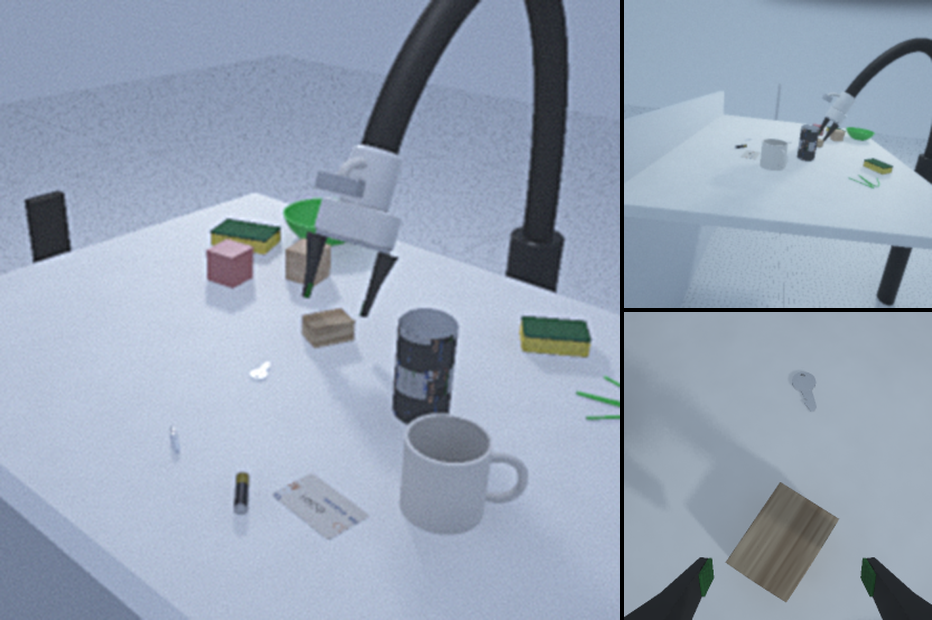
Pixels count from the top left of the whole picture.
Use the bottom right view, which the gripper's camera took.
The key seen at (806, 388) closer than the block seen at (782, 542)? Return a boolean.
False
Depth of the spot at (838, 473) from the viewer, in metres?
0.206 m.
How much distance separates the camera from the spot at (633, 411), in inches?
8.9 in.
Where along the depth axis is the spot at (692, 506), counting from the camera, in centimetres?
19.9 cm.
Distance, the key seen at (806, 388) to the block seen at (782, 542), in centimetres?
12.8 cm.
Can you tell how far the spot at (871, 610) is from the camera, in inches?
6.8 in.
